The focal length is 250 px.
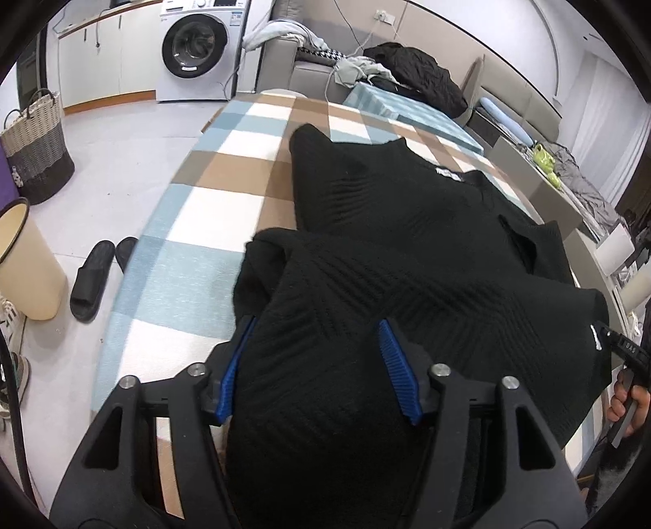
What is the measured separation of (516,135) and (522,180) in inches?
79.20

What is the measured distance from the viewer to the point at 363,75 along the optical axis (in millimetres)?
1258

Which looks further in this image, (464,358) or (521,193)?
(521,193)

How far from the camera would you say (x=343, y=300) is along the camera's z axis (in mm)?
130

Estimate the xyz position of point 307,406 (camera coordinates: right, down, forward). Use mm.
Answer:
(-4, 60, 87)

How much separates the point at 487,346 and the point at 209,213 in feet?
0.784

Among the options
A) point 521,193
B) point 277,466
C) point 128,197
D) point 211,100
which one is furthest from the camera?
point 211,100

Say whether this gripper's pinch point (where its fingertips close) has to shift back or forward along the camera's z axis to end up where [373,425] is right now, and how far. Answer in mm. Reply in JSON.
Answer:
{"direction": "back", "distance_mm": 48}

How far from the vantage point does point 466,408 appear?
52 mm

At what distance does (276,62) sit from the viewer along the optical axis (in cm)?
123.0

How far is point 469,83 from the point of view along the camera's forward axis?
2059mm

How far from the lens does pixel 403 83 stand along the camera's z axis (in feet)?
4.455

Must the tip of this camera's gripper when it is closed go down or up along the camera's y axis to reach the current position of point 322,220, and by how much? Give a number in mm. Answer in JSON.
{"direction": "up", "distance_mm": 62}

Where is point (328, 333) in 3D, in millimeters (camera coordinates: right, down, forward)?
(5, 37, 115)

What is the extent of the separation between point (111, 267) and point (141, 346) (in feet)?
2.499

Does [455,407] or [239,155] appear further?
[239,155]

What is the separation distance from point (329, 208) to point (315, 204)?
1.3 cm

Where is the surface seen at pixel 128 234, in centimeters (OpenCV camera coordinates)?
(-69.6, -7.4, 72.4)

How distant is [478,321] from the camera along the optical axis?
140mm

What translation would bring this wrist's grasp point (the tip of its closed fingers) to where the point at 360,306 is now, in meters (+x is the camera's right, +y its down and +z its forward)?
(0.023, -0.007, 0.001)

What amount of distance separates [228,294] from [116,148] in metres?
1.587

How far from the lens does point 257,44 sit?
1.109 m

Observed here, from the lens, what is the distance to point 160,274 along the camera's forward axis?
15.4 centimetres

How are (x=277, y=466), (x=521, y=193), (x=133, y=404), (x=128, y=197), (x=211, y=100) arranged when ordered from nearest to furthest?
(x=133, y=404) < (x=277, y=466) < (x=521, y=193) < (x=128, y=197) < (x=211, y=100)

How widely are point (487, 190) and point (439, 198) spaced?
18.1 cm

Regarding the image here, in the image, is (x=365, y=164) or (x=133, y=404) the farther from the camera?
(x=365, y=164)

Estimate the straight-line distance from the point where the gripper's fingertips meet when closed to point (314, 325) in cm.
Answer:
1.6
